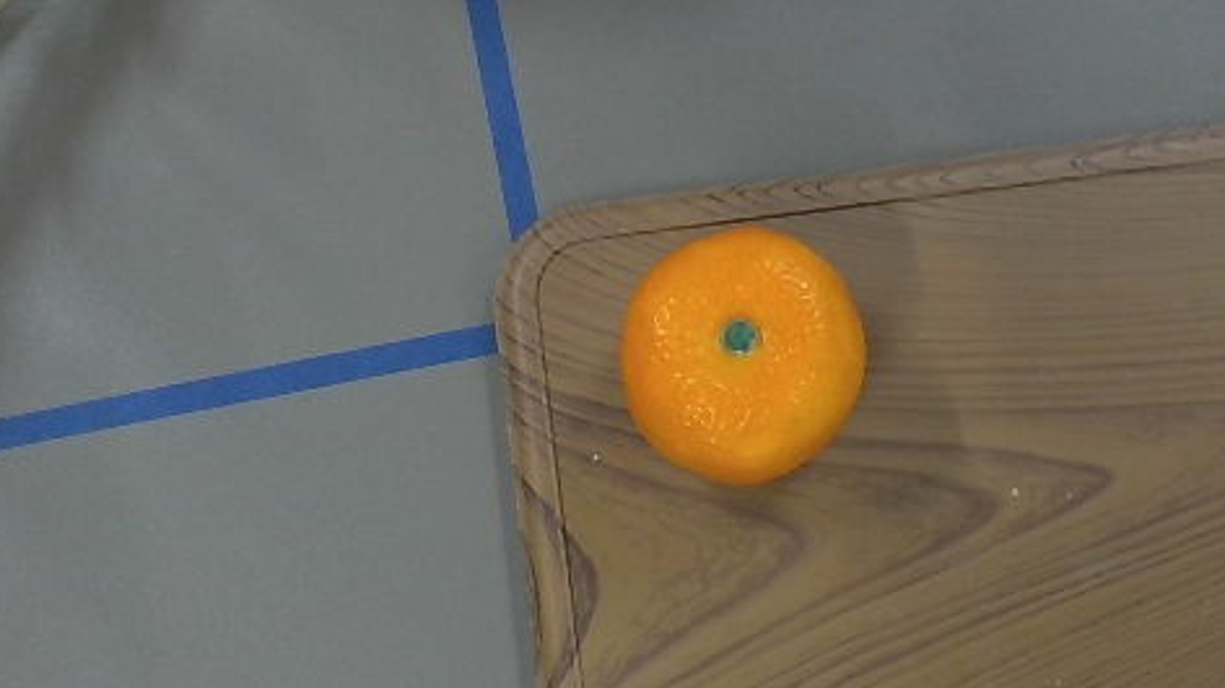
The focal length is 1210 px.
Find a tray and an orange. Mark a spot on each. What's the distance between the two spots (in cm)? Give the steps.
Tray: pixel (1143, 559), depth ≈ 37.5 cm
Orange: pixel (746, 351), depth ≈ 32.9 cm
Gap in the image plane ≈ 13.9 cm
Depth gap = 37.5 − 32.9 = 4.6 cm
Distance = √(gap in the image plane² + depth gap²) = √(13.9² + 4.6²) = 14.6 cm
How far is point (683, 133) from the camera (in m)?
0.396
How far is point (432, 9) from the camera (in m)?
0.401
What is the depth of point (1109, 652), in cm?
37.2
